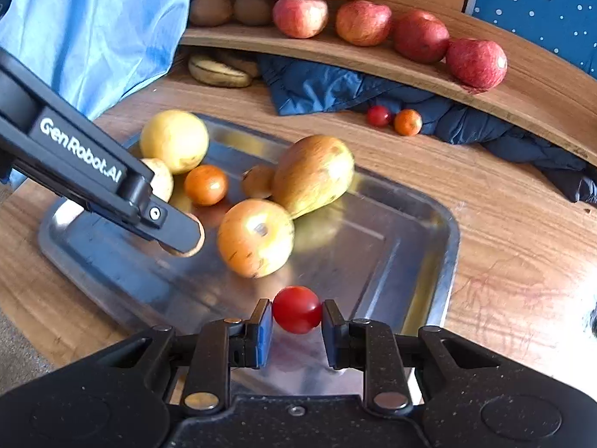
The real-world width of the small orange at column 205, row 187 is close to 1.4 inches.
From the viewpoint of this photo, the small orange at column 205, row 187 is 9.3 inches away.
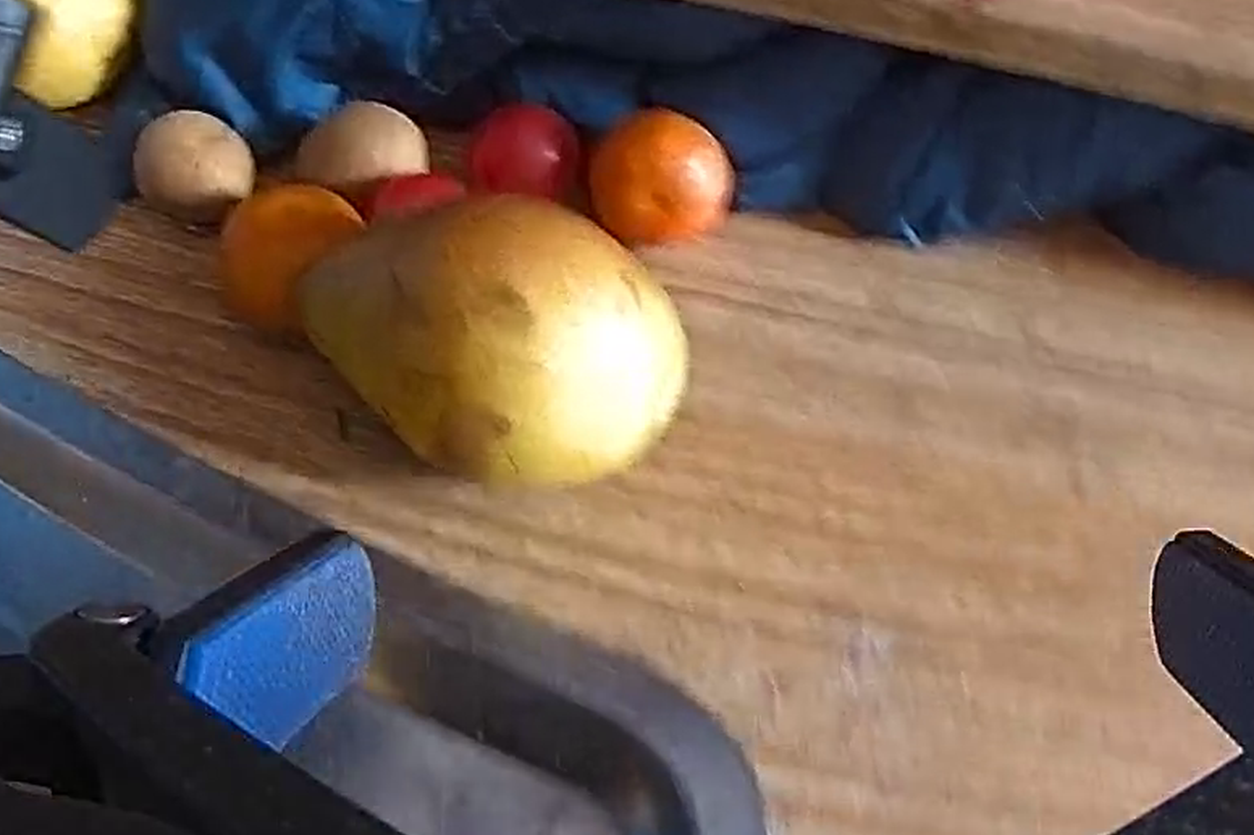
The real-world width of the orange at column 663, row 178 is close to 1.2 inches.
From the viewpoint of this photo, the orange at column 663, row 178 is 10.3 inches away.
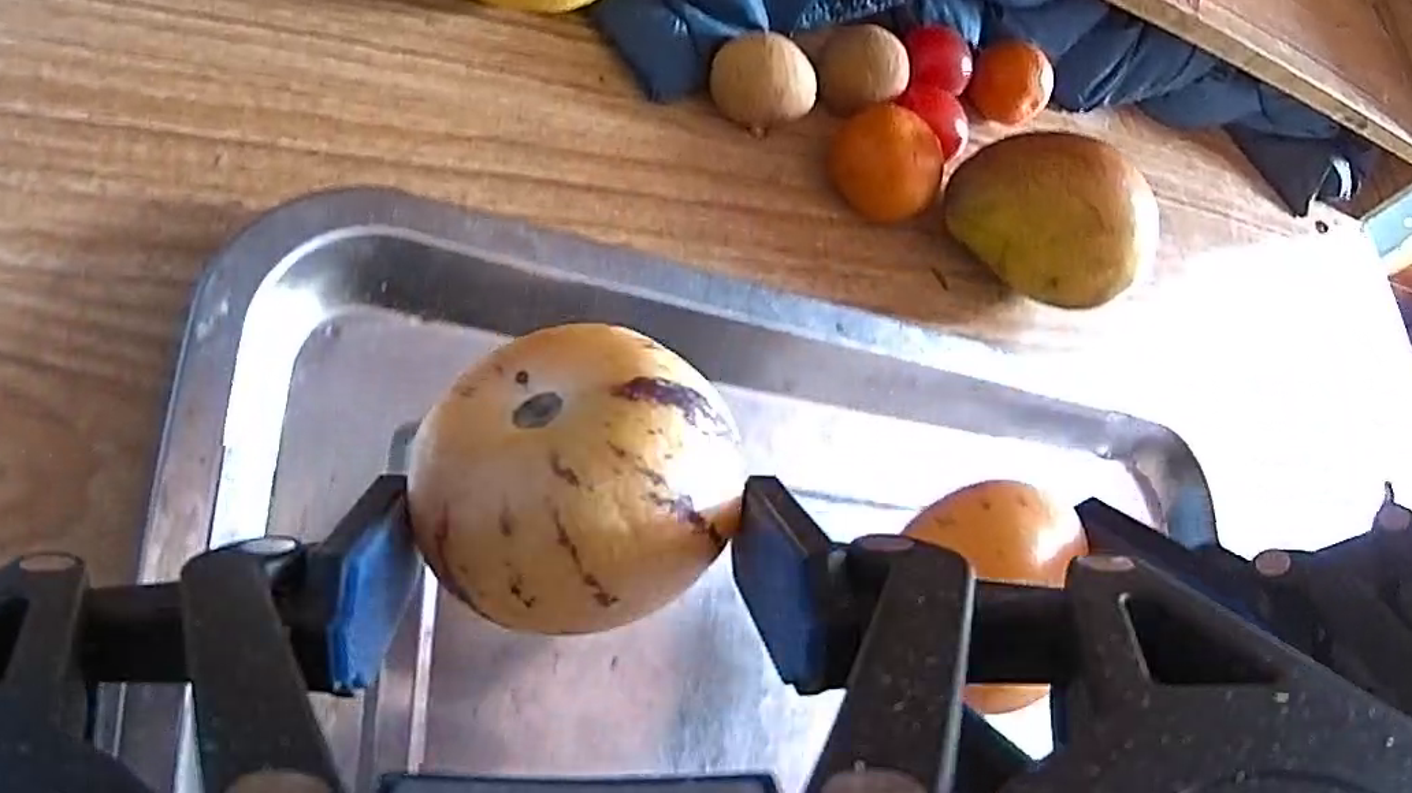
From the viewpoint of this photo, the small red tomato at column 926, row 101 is 11.4 inches away.
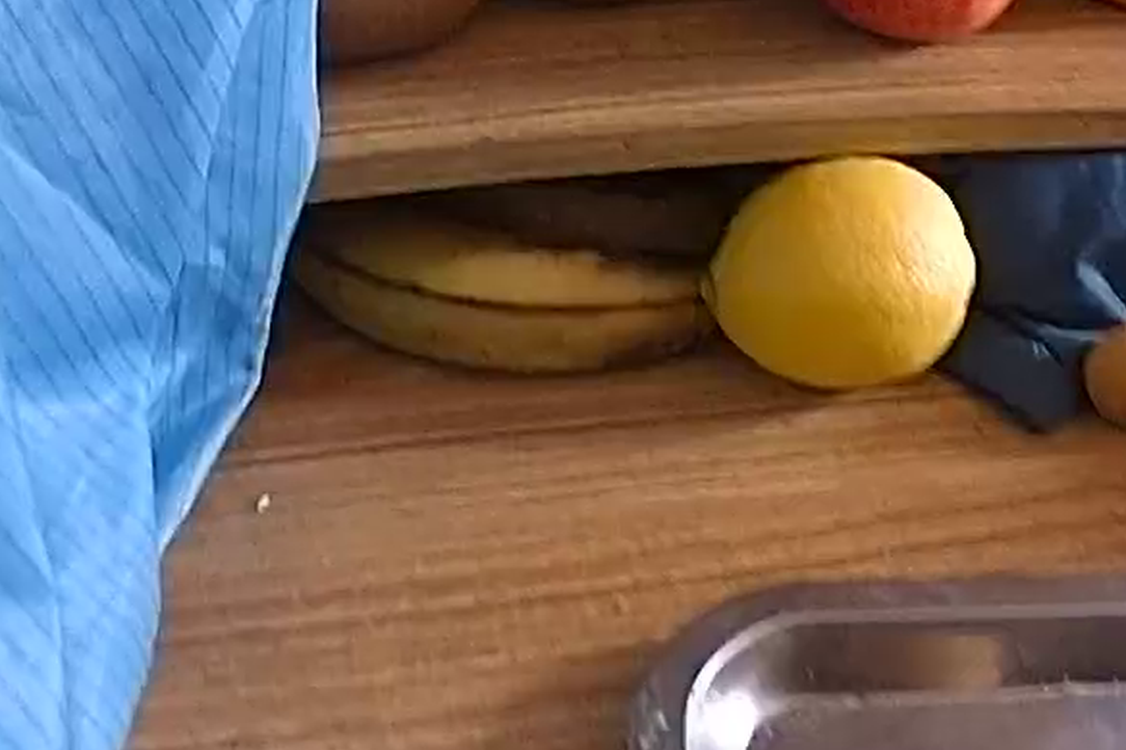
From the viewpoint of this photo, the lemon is 12.8 inches away.
